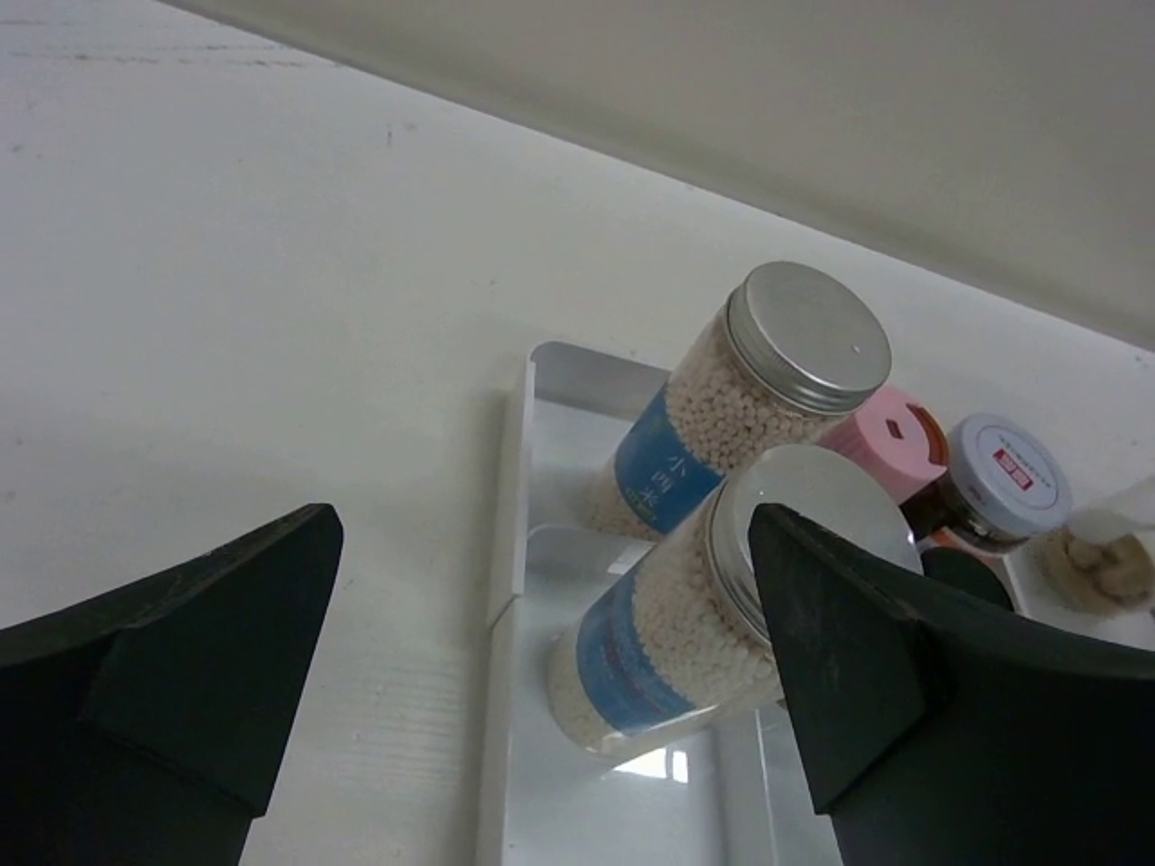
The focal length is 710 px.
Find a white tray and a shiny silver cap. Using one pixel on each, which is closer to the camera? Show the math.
White tray: at (719, 798), depth ~ 28.6 cm
Shiny silver cap: at (800, 329), depth ~ 22.9 cm
Depths: 22.9 < 28.6
Answer: shiny silver cap
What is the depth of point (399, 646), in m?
0.280
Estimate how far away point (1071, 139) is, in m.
0.528
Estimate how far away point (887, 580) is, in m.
0.098
